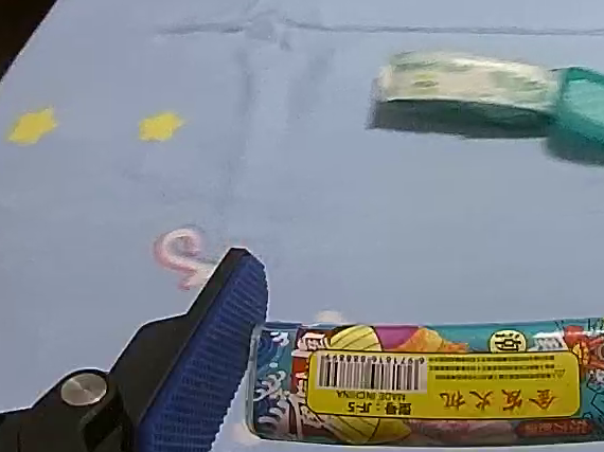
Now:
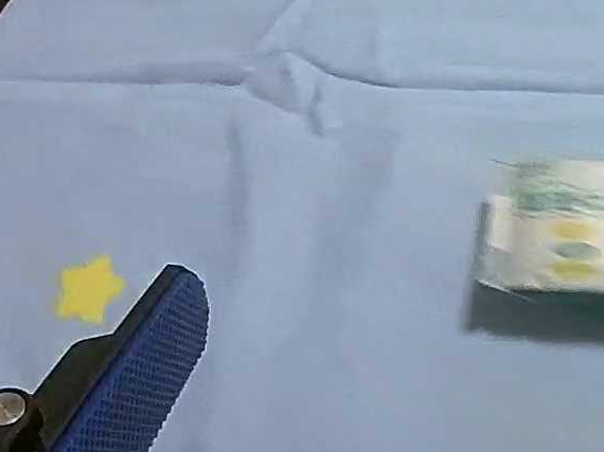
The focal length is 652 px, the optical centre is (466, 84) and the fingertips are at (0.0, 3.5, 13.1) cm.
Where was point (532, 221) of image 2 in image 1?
[402, 74]
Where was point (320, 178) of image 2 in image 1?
[291, 71]
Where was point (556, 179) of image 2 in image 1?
[415, 57]
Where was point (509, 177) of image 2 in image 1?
[390, 59]
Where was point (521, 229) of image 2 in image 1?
[397, 78]
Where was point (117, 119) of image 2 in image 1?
[161, 49]
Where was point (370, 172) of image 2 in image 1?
[319, 65]
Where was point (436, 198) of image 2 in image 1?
[355, 75]
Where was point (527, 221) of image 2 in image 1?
[399, 74]
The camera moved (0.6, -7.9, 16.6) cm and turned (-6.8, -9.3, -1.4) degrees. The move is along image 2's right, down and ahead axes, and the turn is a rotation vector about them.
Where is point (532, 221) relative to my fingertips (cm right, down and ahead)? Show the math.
In image 1: (402, 74)
Lens distortion: small
Without the rotation = (402, 74) rotated by (6.8, 9.3, 1.4) degrees = (509, -4)
Disparity in y = -4 - 221 = -225 px
Pixels from centre = -4 - 84 = -88 px
Depth = (focal length * move down - pixels from centre * move ahead) / disparity = (652 * (-7.9) - (-88) * 16.6) / (-225) = (-5150.8 - (-1460.8)) / (-225) = -3690 / (-225) = 16.4 cm
Right of the camera = (x - centre x) * depth / focal length = (532 - 466) * 16.4 / 652 = 1.7 cm
Down from the camera = (y - centre y) * depth / focal length = (221 - 84) * 16.4 / 652 = 3.4 cm
Offset = (right, down, depth) - fingertips = (1.7, 3.4, 16.4) - (0.0, 3.5, 13.1) = (1.7, -0.1, 3.3) cm
Is that point where the fingertips would close? no
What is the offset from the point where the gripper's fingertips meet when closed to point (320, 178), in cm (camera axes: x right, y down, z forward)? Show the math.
In image 1: (291, 71)
Lens distortion: small
Without the rotation = (291, 71) rotated by (6.8, 9.3, 1.4) degrees = (401, -9)
Disparity in y = -9 - 178 = -187 px
Pixels from centre = -9 - 84 = -93 px
Depth = (focal length * move down - pixels from centre * move ahead) / disparity = (652 * (-7.9) - (-93) * 16.6) / (-187) = (-5150.8 - (-1543.8)) / (-187) = -3607 / (-187) = 19.3 cm
Right of the camera = (x - centre x) * depth / focal length = (320 - 466) * 19.3 / 652 = -4.3 cm
Down from the camera = (y - centre y) * depth / focal length = (178 - 84) * 19.3 / 652 = 2.8 cm
Offset = (right, down, depth) - fingertips = (-4.3, 2.8, 19.3) - (0.0, 3.5, 13.1) = (-4.3, -0.7, 6.2) cm
Is that point where the fingertips would close? no
